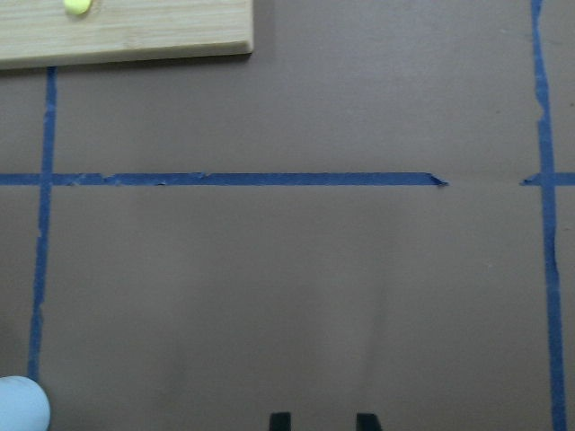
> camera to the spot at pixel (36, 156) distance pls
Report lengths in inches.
Approximately 13.7 in.
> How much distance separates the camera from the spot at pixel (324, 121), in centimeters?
Approximately 33.0 cm.
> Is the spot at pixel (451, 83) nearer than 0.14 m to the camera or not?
No.
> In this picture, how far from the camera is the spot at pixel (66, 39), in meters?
Approximately 0.340 m.
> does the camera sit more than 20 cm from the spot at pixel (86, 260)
Yes.
